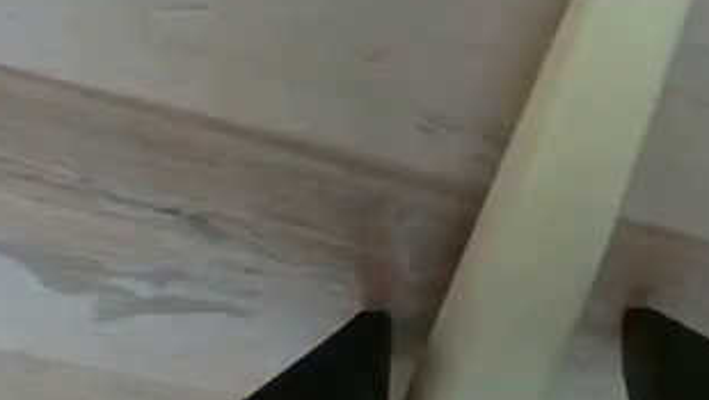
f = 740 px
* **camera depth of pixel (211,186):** 9.5 centimetres
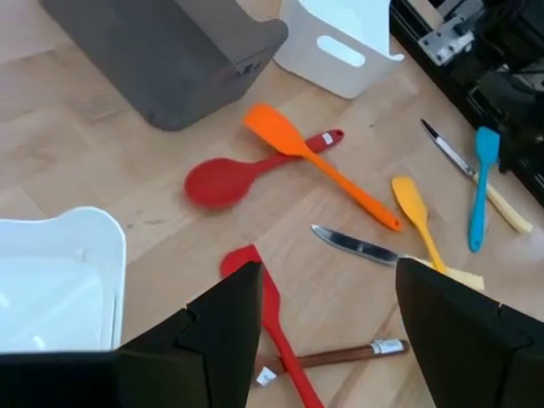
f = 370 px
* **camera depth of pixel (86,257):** 25.3 centimetres
